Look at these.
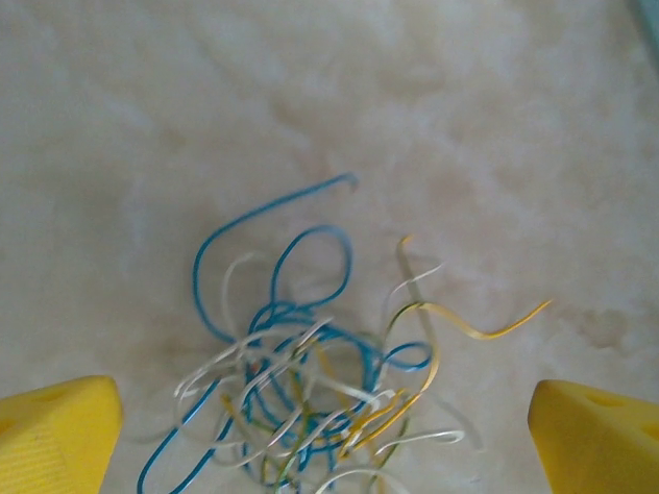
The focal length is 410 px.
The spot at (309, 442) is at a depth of 0.171m.
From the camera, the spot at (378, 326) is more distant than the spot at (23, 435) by 0.127m.
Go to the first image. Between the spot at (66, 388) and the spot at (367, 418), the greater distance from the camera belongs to the spot at (367, 418).
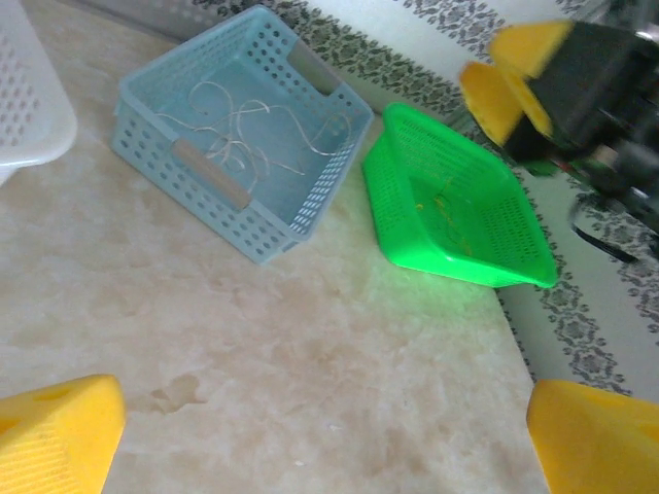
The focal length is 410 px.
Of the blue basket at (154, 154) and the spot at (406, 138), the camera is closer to the blue basket at (154, 154).
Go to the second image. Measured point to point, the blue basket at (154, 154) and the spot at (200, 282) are 0.126m apart.
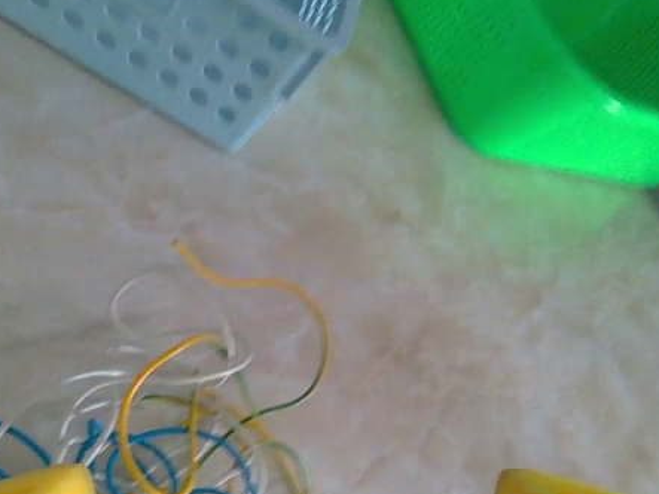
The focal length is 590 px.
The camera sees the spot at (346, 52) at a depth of 0.402m.
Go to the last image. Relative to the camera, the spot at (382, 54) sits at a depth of 0.430m.
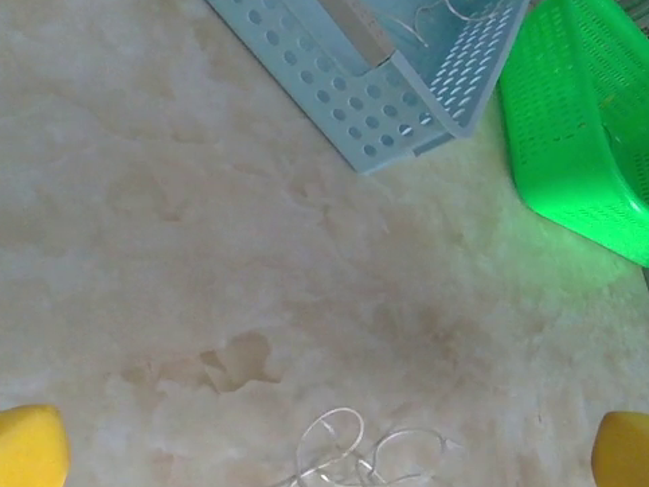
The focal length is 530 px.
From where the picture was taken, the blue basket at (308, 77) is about 0.314m away.
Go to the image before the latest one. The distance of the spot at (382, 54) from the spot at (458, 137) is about 0.081m.
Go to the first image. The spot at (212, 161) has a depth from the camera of 0.171m.
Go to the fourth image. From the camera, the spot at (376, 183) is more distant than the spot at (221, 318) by 0.108m.
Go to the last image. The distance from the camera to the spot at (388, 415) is 0.308m.
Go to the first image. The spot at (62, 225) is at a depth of 0.147m.
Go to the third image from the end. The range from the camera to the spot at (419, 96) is 0.793m.
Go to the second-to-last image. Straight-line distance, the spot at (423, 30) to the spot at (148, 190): 0.279m.
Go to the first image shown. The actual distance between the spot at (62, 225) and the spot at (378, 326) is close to 0.137m.
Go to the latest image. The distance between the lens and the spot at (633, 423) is 0.084m.
